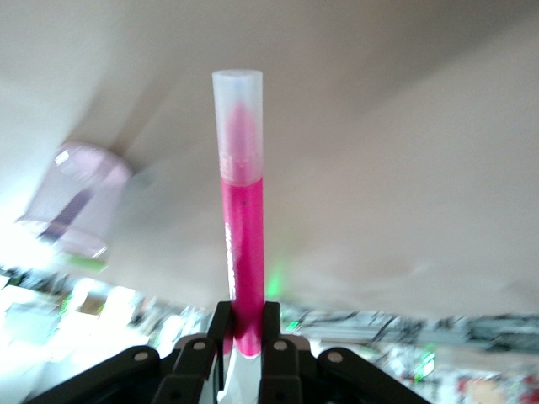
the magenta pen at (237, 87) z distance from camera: 4 in.
